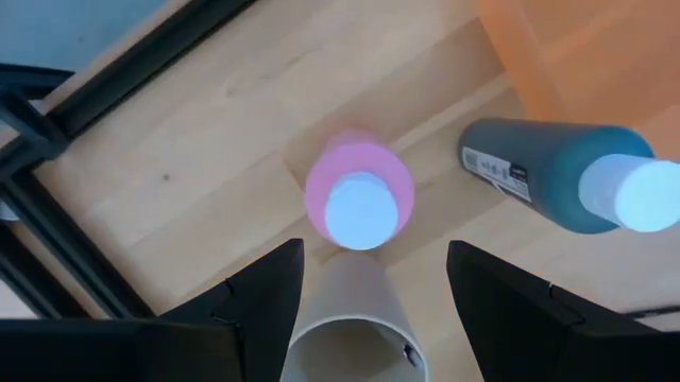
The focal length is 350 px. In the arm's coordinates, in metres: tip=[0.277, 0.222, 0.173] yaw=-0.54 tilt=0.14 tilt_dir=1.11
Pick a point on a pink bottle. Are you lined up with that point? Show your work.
Pink bottle: pixel (359, 180)
Where the gripper would land: (371, 235)
Gap right in the picture: about -0.005 m
Gap up in the picture: about 0.019 m
Picture right, in the arm's axes = (cos(yaw), sin(yaw)) = (cos(-0.54), sin(-0.54)) = (0.858, -0.514)
Picture up, in the arm's axes = (-sin(yaw), cos(yaw)) = (0.514, 0.858)
Move = gap right * picture right + gap up * picture up = -0.005 * (0.858, -0.514) + 0.019 * (0.514, 0.858) = (0.005, 0.019) m
New position = tip + move = (0.277, 0.222) + (0.005, 0.019) = (0.282, 0.241) m
Length of the move = sqrt(0.005^2 + 0.019^2) = 0.01965 m
Lined up (within 0.02 m)? 0.01965 < 0.02, so yes
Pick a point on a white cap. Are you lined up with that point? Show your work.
White cap: pixel (629, 185)
Where the gripper would land: (371, 235)
Gap right in the picture: about 0.093 m
Gap up in the picture: about 0.018 m
Picture right, in the arm's axes = (cos(yaw), sin(yaw)) = (cos(-0.54), sin(-0.54)) = (0.858, -0.514)
Picture up, in the arm's axes = (-sin(yaw), cos(yaw)) = (0.514, 0.858)
Move = gap right * picture right + gap up * picture up = 0.093 * (0.858, -0.514) + 0.018 * (0.514, 0.858) = (0.089, -0.032) m
New position = tip + move = (0.277, 0.222) + (0.089, -0.032) = (0.366, 0.190) m
Length of the move = sqrt(0.089^2 + (-0.032)^2) = 0.095 m
Lined up (within 0.02 m)? 0.095 >= 0.02, so no
